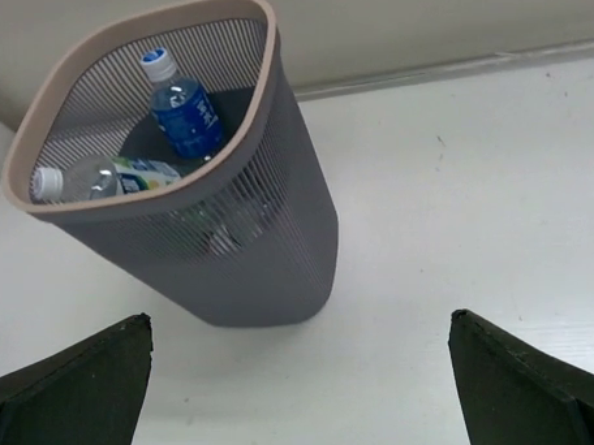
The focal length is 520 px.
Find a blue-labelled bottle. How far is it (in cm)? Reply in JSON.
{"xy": [183, 112], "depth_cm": 54.6}
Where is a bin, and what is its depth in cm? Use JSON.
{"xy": [235, 242], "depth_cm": 45.0}
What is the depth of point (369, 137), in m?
0.753
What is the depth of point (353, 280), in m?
0.639
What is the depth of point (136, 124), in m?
0.596
